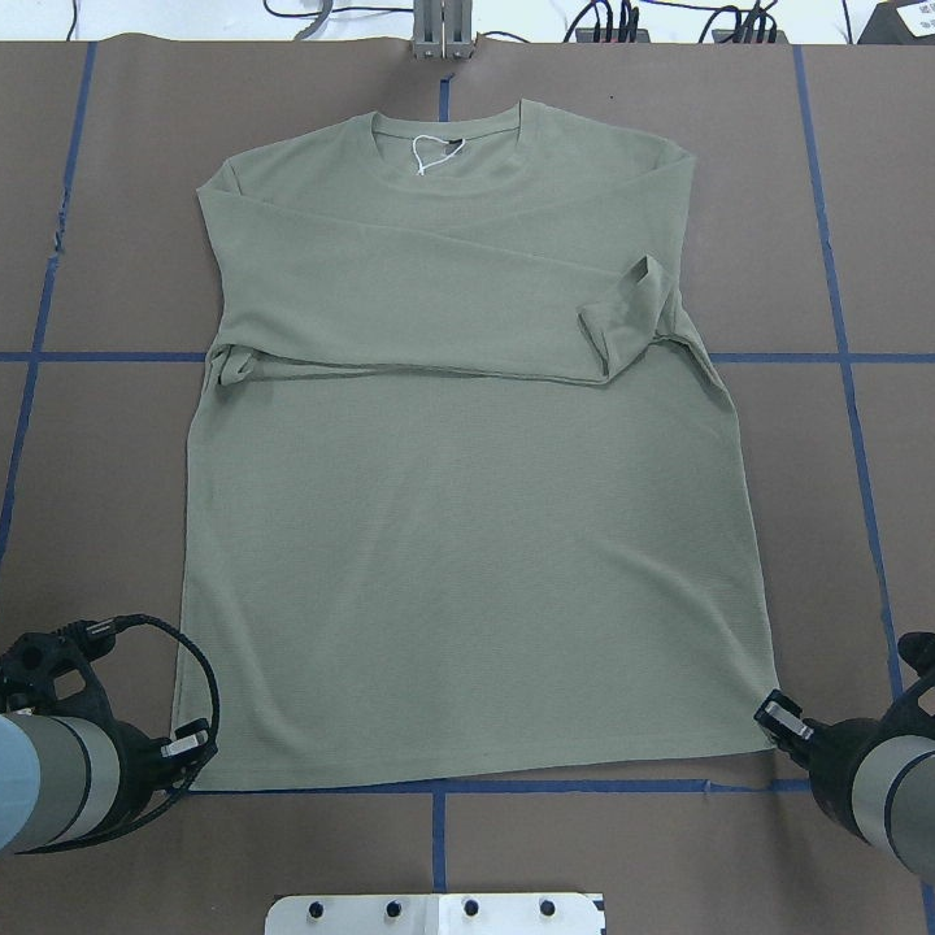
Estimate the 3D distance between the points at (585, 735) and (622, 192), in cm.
55.8
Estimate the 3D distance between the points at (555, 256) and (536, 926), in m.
0.621
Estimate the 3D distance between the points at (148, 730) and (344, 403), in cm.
34.1
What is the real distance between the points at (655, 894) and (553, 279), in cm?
57.2
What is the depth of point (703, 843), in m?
0.745
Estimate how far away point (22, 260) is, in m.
0.935
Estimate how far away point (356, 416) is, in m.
0.875
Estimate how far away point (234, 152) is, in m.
0.983
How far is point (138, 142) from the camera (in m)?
0.982
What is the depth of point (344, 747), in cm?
76.4
